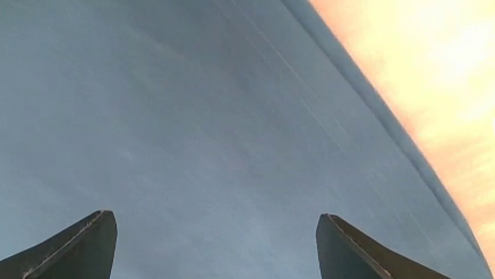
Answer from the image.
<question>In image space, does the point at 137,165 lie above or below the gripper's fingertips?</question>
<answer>above</answer>
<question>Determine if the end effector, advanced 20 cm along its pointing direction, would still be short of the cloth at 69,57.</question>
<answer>no</answer>
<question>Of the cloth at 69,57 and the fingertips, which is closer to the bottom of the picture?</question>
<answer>the fingertips</answer>
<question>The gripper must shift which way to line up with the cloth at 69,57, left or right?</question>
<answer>left</answer>
